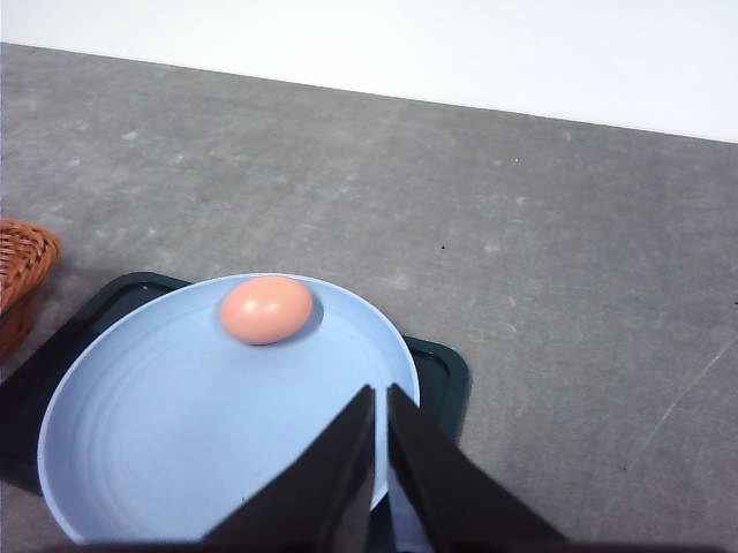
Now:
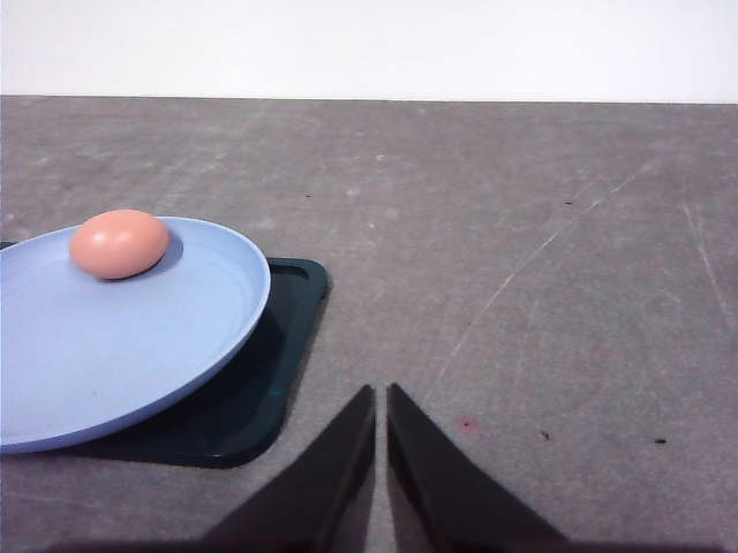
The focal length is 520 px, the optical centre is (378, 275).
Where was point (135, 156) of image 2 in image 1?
[267, 164]
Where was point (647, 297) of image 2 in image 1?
out of view
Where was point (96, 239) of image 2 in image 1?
[246, 306]
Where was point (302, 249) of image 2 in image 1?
[439, 324]
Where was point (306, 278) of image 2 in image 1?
[447, 373]
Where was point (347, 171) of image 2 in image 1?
[485, 216]
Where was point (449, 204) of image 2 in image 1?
[599, 283]
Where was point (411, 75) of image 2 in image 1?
[560, 91]
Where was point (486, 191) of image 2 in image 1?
[642, 271]
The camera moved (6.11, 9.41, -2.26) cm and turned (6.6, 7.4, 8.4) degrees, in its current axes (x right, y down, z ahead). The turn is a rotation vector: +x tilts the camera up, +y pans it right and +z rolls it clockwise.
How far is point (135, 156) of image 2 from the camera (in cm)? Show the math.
Match in image 1: (267, 164)
Lens distortion: small
Corrected for the turn = (267, 164) rotated by (-6.6, -7.4, -8.4) degrees = (186, 245)
Parallax in y = 245 - 156 = 89 px
Pixels from centre = 245 - 275 = -30 px
Depth = (focal length · move down - pixels from centre · move ahead) / parallax = (520 · 9.41 - (-30) · (-2.26)) / 89 = (4893.2 - 67.8) / 89 = 4825.4 / 89 = 54.2 cm
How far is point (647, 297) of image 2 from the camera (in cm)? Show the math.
Match in image 1: out of view, so can't triangulate
Estimated depth ≈ 33.8 cm
